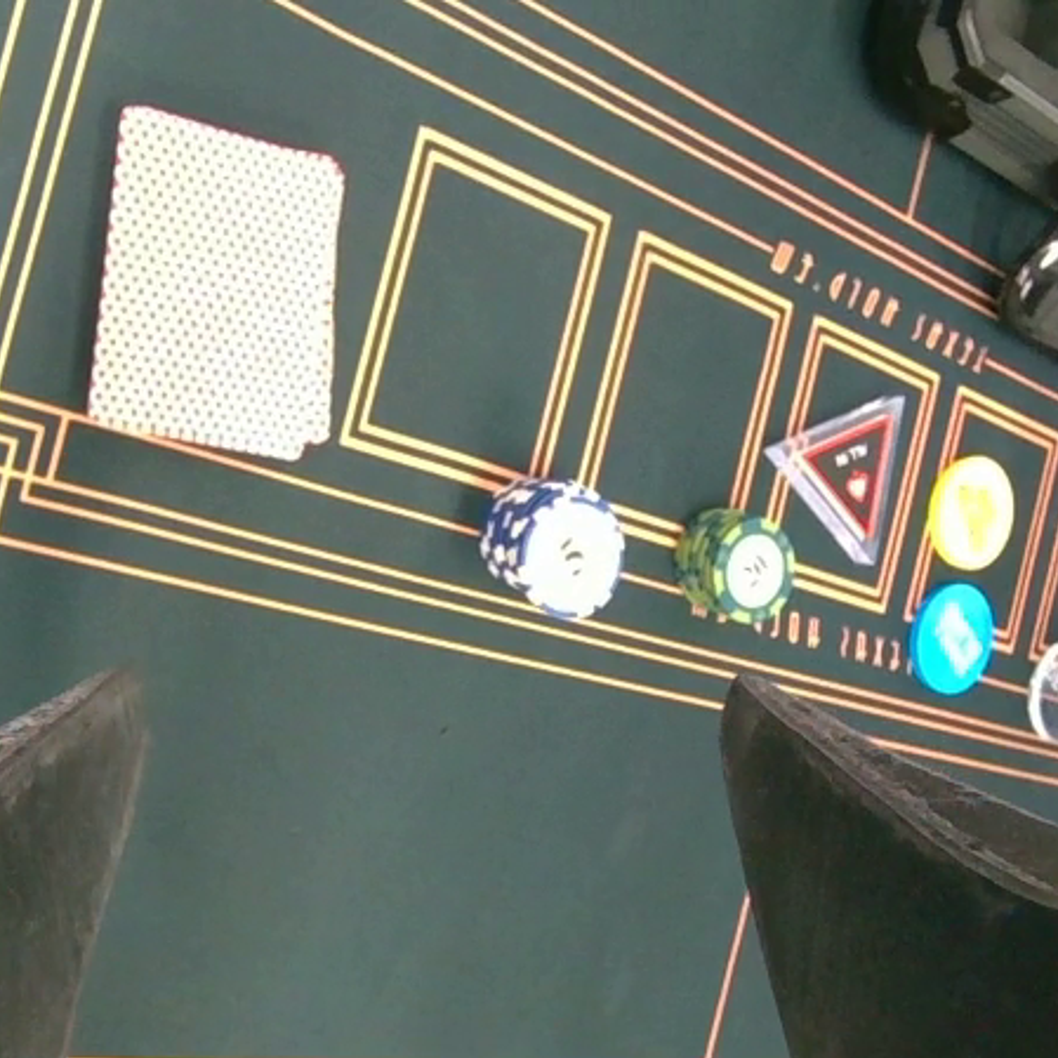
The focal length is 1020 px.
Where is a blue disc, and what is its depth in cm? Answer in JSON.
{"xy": [953, 623], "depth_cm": 45.8}
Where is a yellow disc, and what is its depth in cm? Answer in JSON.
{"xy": [974, 488], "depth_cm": 45.6}
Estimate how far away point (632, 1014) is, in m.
0.40
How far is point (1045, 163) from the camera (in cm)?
41.5
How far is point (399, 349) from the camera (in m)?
0.34
